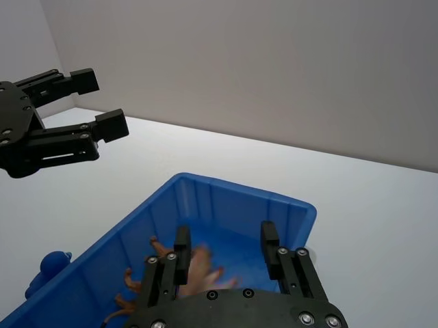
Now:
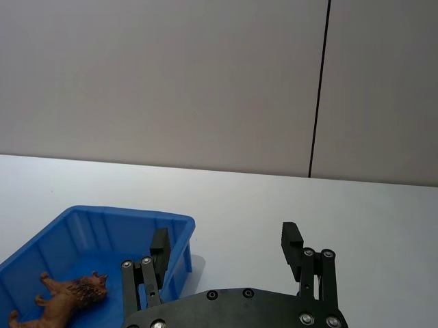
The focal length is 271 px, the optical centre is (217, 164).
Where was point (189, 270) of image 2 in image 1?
hidden
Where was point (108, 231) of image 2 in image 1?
[213, 203]
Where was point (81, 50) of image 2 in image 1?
[192, 9]
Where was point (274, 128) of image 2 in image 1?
[409, 108]
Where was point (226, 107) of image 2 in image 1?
[350, 78]
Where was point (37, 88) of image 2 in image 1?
[146, 49]
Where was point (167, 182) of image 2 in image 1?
[266, 158]
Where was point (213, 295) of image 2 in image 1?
on the gripper
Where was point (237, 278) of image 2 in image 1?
[357, 284]
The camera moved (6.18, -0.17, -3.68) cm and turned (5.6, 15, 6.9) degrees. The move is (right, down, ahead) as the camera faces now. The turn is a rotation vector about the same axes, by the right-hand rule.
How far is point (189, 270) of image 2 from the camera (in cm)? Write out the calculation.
Same point in image 1: hidden, so can't triangulate
Depth ~ 33.9 cm
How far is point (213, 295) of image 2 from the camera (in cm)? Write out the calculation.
Same point in image 1: it moves with the camera, so can't triangulate
Depth ~ 11.8 cm
